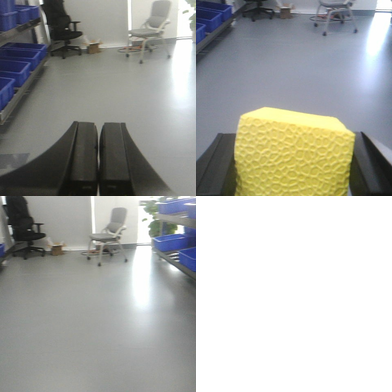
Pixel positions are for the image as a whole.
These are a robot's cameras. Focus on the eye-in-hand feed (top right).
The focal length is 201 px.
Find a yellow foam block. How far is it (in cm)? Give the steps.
Position in the image: (294, 151)
Edge pixels: (234, 151), (352, 151)
Apparent span = 352 − 234 = 118 px
Real span ≈ 5.6 cm
Depth = focal length × real span ÷ apparent span = 201 × 5.6 ÷ 118 = 9.5 cm
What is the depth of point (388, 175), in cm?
8.5
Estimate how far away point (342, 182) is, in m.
0.10
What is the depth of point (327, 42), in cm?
279.5
